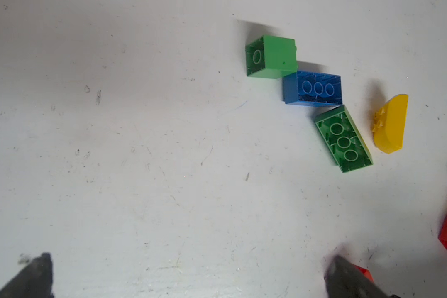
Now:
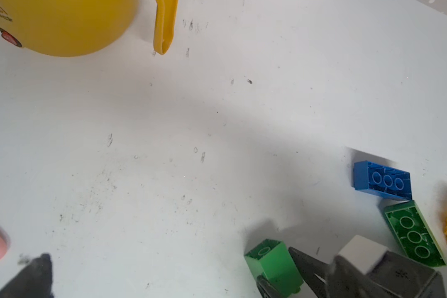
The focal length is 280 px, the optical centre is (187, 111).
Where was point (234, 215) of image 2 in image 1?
[148, 160]
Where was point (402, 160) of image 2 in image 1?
[333, 63]
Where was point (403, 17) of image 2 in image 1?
out of view
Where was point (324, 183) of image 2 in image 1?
[252, 102]
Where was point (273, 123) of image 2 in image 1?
[188, 40]
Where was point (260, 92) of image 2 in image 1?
[168, 2]
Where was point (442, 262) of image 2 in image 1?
[369, 162]
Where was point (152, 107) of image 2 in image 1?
[14, 40]
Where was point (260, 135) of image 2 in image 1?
[172, 58]
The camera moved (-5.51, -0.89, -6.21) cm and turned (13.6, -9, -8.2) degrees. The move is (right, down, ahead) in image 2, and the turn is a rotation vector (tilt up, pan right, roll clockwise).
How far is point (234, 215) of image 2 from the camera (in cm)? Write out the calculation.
Match in image 1: (148, 160)
Lens distortion: small, but non-square pixels can throw off triangulation
Estimated depth ≈ 29.2 cm
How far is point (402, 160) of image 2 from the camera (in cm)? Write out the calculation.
Match in image 1: (333, 63)
Lens distortion: small
With the camera's turn undone = (333, 63) rotated by (-13.6, 9, 8.2) degrees = (395, 155)
Disparity in x = 395 - 402 = -7 px, too small to triangulate
Estimated depth ≈ 37.2 cm
